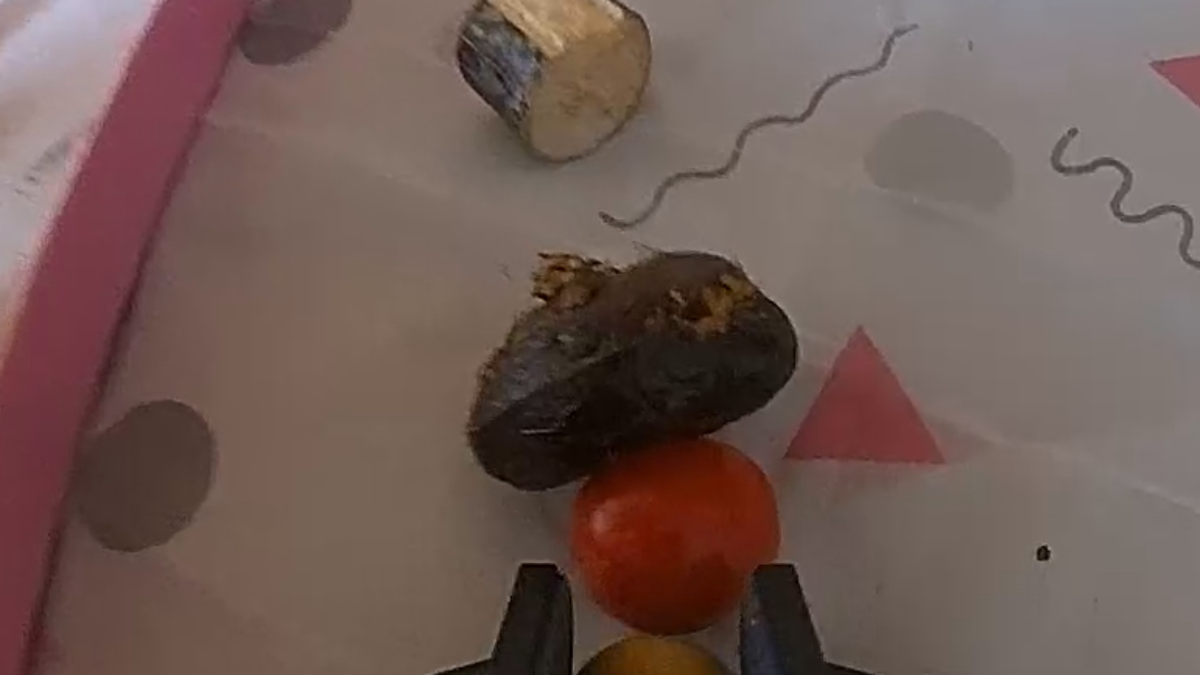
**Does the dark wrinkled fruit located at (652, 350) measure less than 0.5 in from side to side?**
no

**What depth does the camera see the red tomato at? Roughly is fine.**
5 in

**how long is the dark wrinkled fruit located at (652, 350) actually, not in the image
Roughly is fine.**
2 in

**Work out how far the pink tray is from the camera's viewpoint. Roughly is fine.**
9 in

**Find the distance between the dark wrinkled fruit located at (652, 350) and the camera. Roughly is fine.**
5 in

